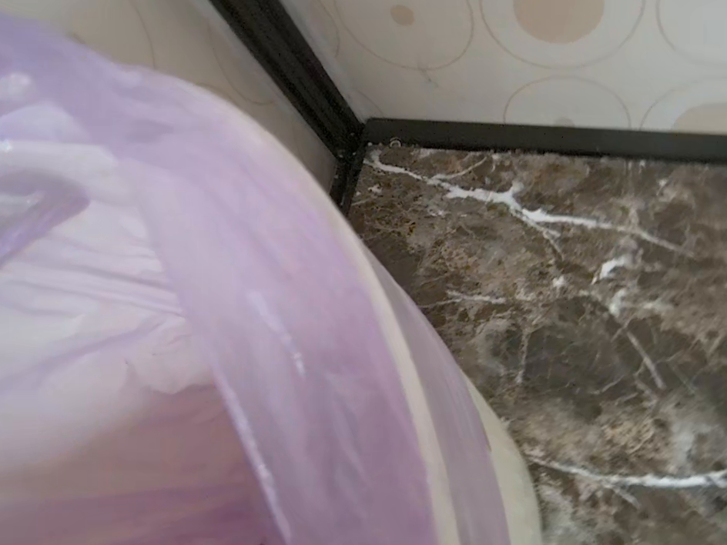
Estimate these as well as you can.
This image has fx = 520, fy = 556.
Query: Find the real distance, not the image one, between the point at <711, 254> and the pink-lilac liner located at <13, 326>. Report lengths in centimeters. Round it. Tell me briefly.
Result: ~39 cm
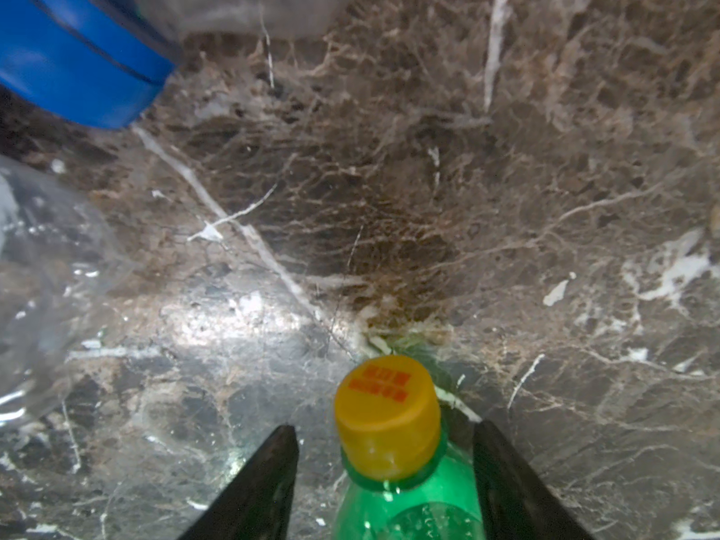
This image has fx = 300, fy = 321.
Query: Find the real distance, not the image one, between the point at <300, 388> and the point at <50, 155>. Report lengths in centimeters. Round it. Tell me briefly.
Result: ~11 cm
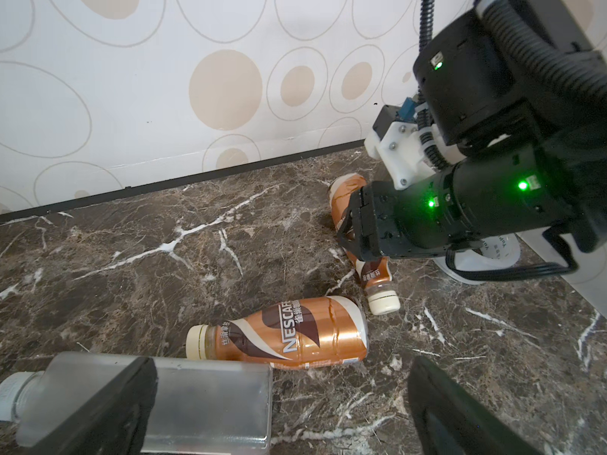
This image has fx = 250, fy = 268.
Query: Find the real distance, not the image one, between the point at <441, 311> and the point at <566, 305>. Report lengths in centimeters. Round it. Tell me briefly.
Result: ~18 cm
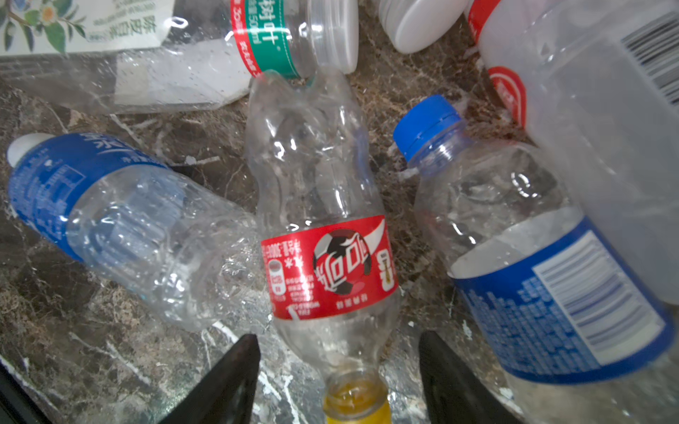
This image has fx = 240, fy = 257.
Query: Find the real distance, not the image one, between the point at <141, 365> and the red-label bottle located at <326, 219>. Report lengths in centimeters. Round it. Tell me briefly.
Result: ~19 cm
